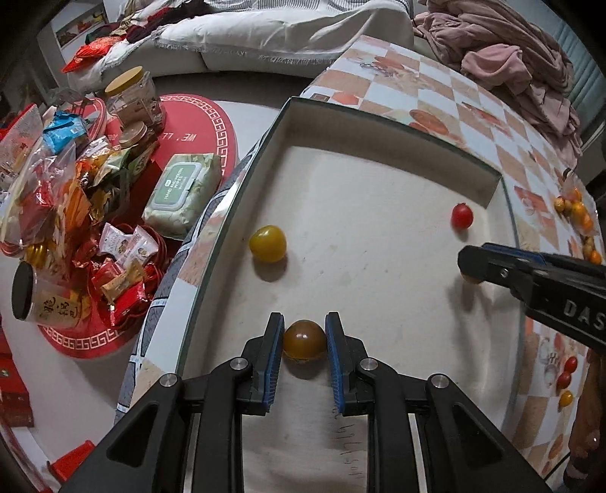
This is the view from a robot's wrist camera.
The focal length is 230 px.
- What are the coordinates, in cm, of the wipes pack in a camera-centered frame with axes x right, y down, z forward?
= (-19.1, -10.1, 31.6)
